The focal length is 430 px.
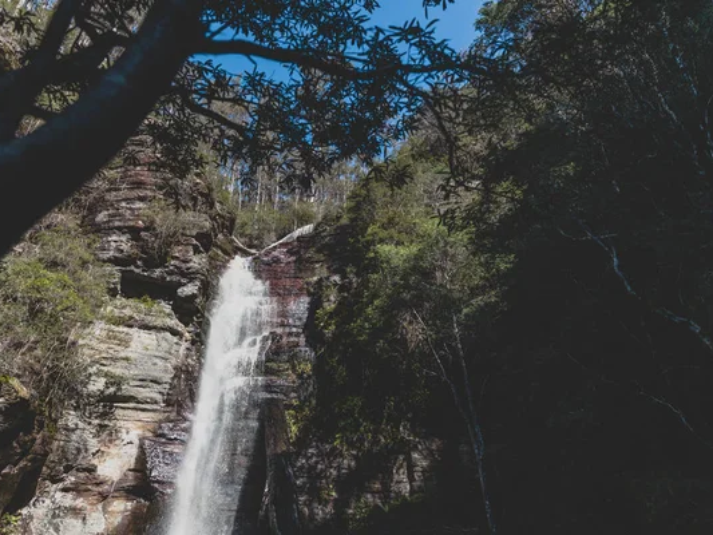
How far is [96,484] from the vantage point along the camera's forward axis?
906cm

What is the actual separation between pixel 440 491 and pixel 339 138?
7.84 m

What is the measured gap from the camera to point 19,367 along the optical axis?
8457 millimetres

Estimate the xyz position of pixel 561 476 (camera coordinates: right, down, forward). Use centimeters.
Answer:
(343, 352, 735)

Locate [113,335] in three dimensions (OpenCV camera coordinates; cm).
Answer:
(-636, 176, 1097)

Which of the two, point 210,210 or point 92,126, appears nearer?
point 92,126

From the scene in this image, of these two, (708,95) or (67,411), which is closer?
(708,95)

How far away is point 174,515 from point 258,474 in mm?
1963

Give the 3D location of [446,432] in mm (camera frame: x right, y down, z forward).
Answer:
(2051, 3803, 9965)

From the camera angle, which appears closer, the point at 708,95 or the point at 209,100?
the point at 209,100

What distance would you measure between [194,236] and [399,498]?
997 cm

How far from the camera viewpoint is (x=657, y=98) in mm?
8160

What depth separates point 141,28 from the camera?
157 centimetres

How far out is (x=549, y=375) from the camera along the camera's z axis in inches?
307

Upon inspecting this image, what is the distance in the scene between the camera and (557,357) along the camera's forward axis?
24.7 ft

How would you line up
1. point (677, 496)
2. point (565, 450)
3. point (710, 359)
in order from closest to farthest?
point (677, 496) → point (710, 359) → point (565, 450)

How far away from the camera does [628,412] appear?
21.6ft

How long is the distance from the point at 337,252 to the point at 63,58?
592 inches

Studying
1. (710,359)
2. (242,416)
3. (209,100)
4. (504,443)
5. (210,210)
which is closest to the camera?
(209,100)

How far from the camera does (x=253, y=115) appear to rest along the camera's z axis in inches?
158

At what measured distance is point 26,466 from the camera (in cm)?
807

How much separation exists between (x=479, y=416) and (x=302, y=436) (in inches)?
179

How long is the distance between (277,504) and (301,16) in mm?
8760
